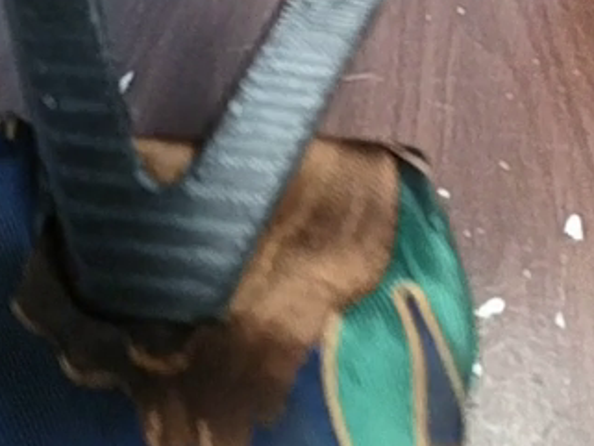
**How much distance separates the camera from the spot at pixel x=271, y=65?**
6.2 centimetres

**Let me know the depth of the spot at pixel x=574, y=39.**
17.7 centimetres

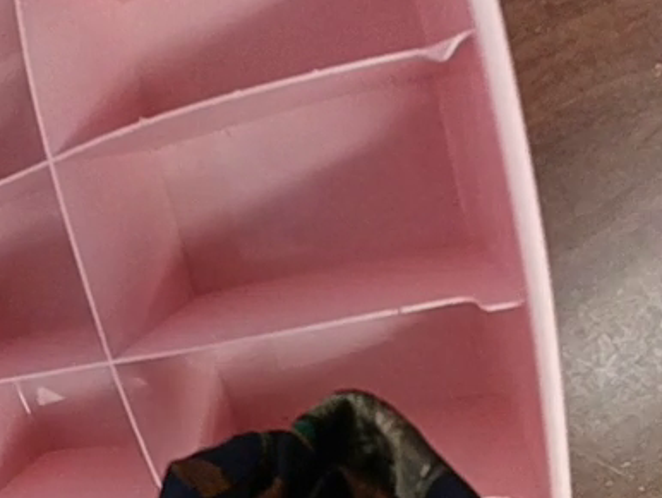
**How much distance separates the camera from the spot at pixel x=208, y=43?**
19.4 centimetres

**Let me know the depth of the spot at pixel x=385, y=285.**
16.5 centimetres

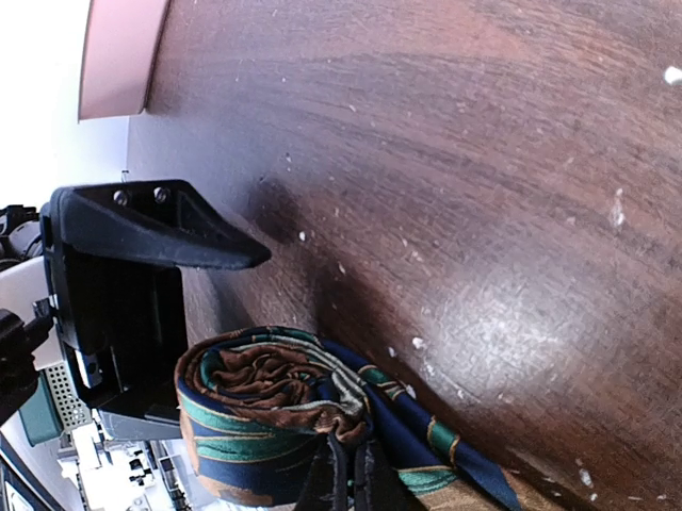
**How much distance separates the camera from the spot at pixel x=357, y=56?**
9.0 centimetres

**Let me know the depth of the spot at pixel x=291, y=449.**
8.2 centimetres

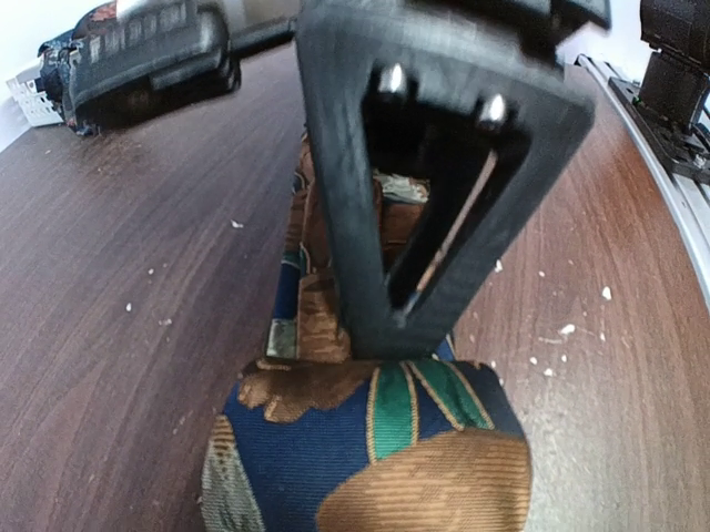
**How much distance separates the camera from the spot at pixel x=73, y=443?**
10.5 centimetres

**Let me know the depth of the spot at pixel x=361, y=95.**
6.1 centimetres

